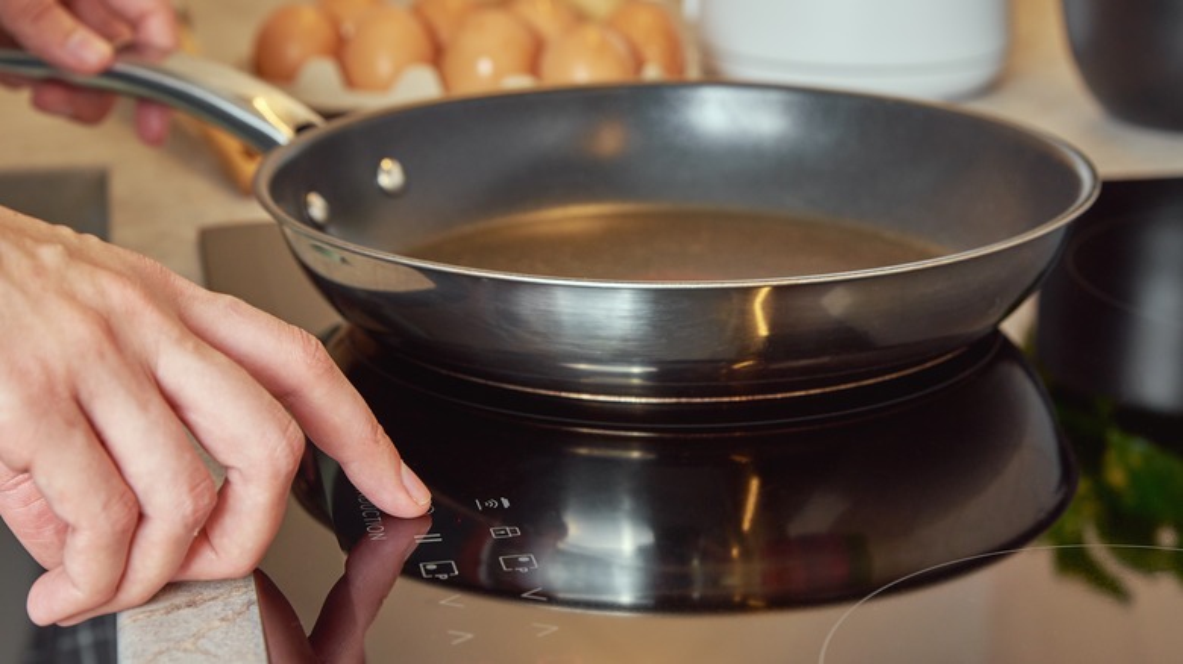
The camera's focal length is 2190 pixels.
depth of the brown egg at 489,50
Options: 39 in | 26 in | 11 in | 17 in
39 in
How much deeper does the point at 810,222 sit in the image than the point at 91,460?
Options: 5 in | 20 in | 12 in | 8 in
12 in
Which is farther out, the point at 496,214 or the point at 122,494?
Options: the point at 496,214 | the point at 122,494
the point at 496,214
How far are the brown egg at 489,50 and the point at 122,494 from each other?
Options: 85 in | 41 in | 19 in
19 in
